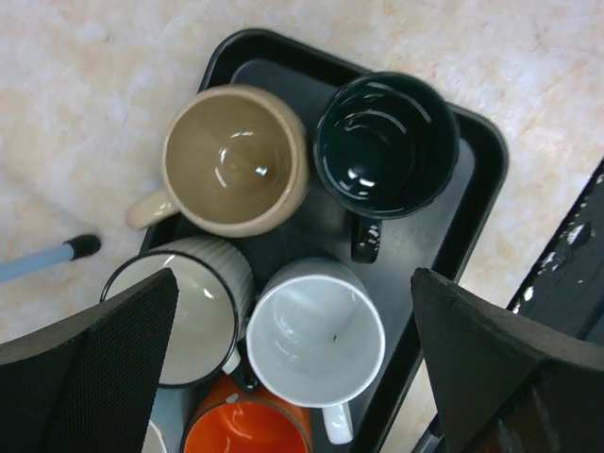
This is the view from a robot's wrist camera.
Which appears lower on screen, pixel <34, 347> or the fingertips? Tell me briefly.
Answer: Pixel <34, 347> is lower in the photo.
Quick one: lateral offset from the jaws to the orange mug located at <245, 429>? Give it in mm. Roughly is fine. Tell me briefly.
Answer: Best guess: 35 mm left.
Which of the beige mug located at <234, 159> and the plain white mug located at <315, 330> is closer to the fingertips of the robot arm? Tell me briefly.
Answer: The answer is the beige mug.
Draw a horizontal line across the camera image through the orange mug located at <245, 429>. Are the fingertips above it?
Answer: Yes.
